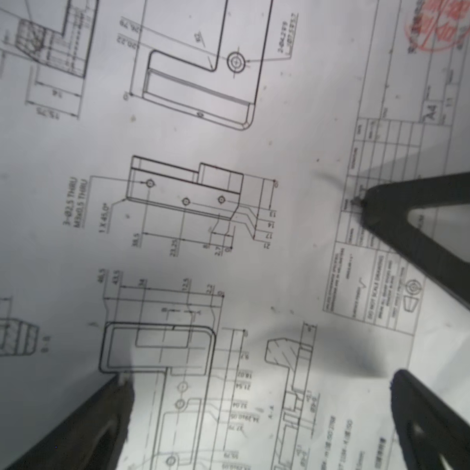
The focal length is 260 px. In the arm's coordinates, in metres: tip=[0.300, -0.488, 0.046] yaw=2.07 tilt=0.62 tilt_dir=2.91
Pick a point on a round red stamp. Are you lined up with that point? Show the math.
Round red stamp: at (440, 22)
Going straight down, the gripper lands at: (234, 357)
Gap right in the picture ~ 0.071 m
Gap up in the picture ~ 0.131 m
Picture right, in the arm's axes = (cos(yaw), sin(yaw)) = (cos(2.07), sin(2.07)) = (-0.479, 0.878)
Picture up, in the arm's axes = (-sin(yaw), cos(yaw)) = (-0.878, -0.479)
Move = gap right * picture right + gap up * picture up = 0.071 * (-0.479, 0.878) + 0.131 * (-0.878, -0.479) = (-0.149, 0.000) m
New position = tip + move = (0.300, -0.488) + (-0.149, 0.000) = (0.151, -0.488) m
Distance to move = sqrt((-0.149)**2 + 0.000**2) = 0.149 m
Lined up (within 0.02 m)? 0.149 >= 0.02, so no
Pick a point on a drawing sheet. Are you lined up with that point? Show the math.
Drawing sheet: at (134, 154)
Going straight down, the gripper lands at: (234, 357)
Gap right in the picture ~ -0.039 m
Gap up in the picture ~ 0.078 m
Picture right, in the arm's axes = (cos(yaw), sin(yaw)) = (cos(2.07), sin(2.07)) = (-0.479, 0.878)
Picture up, in the arm's axes = (-sin(yaw), cos(yaw)) = (-0.878, -0.479)
Move = gap right * picture right + gap up * picture up = -0.039 * (-0.479, 0.878) + 0.078 * (-0.878, -0.479) = (-0.050, -0.072) m
New position = tip + move = (0.300, -0.488) + (-0.050, -0.072) = (0.250, -0.560) m
Distance to move = sqrt((-0.050)**2 + (-0.072)**2) = 0.088 m
Lined up (within 0.02 m)? 0.088 >= 0.02, so no
